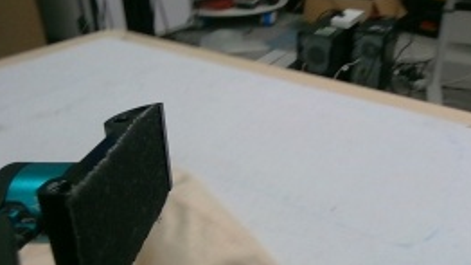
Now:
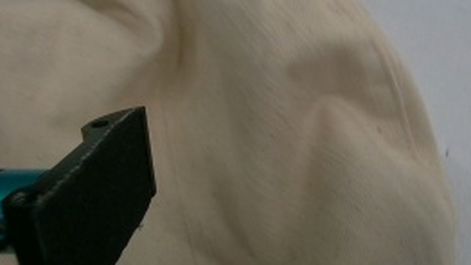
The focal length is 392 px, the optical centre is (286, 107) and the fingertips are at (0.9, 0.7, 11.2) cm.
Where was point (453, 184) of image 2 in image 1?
out of view
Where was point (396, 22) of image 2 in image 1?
[296, 240]
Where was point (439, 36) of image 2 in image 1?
[326, 246]
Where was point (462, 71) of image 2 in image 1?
out of view
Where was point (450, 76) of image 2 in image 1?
out of view
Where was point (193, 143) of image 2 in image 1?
out of view
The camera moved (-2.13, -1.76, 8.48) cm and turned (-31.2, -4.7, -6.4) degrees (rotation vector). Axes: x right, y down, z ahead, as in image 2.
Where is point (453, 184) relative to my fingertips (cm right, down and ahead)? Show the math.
Match in image 1: out of view, so can't triangulate
Estimated depth ≈ 14.9 cm
Right of the camera = (x - centre x) × depth / focal length = (453 - 286) × 14.9 / 392 = 6.3 cm
Down from the camera = (y - centre y) × depth / focal length = (184 - 107) × 14.9 / 392 = 2.9 cm
From the fingertips = (right, down, depth) - fingertips = (6.3, 2.9, 14.9) - (0.9, 0.7, 11.2) = (5.4, 2.2, 3.7) cm
Would the fingertips close on that exact spot? no
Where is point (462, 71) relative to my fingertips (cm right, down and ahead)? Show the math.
Match in image 1: out of view, so can't triangulate
Estimated depth ≈ 17.7 cm
Right of the camera = (x - centre x) × depth / focal length = (462 - 286) × 17.7 / 392 = 7.9 cm
Down from the camera = (y - centre y) × depth / focal length = (71 - 107) × 17.7 / 392 = -1.6 cm
From the fingertips = (right, down, depth) - fingertips = (7.9, -1.6, 17.7) - (0.9, 0.7, 11.2) = (7.0, -2.3, 6.5) cm
Would the fingertips close on that exact spot? no
